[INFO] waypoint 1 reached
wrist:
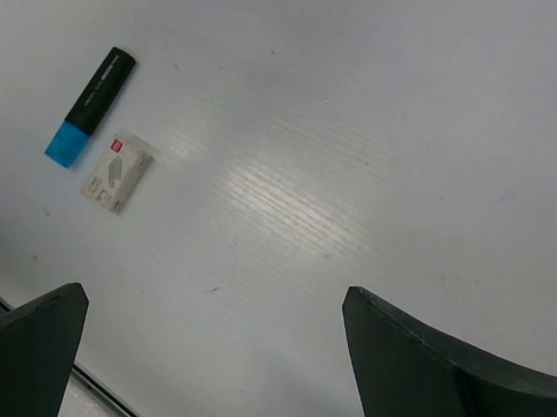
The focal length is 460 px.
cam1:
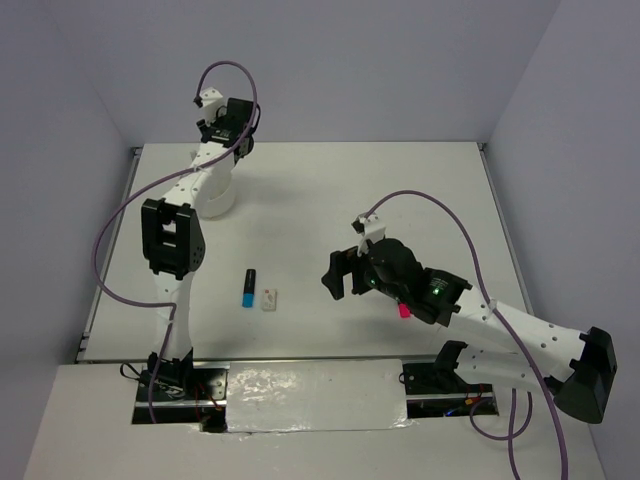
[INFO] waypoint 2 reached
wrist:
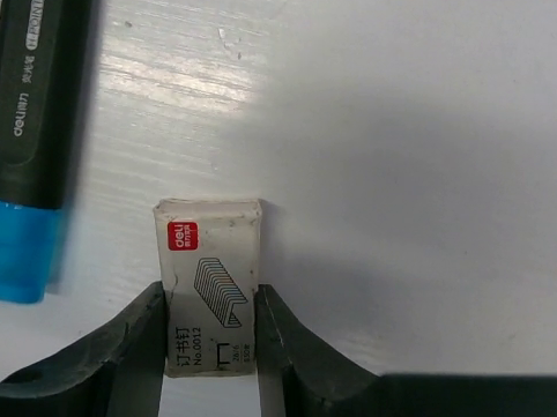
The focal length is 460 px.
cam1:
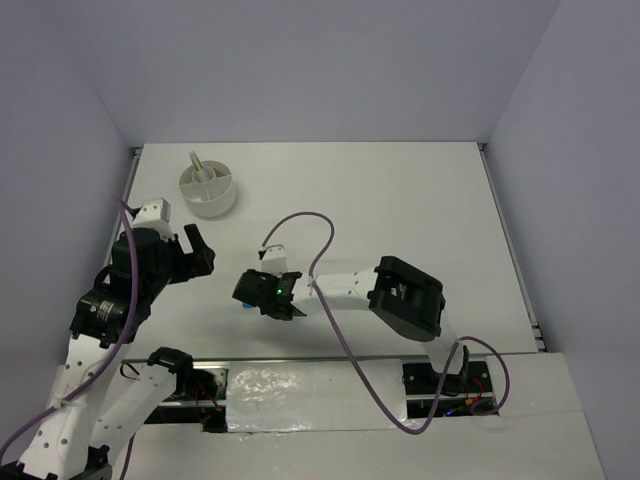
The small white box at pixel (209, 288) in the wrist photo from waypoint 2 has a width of 2.7 centimeters.
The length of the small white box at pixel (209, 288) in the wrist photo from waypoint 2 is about 5.2 centimeters.
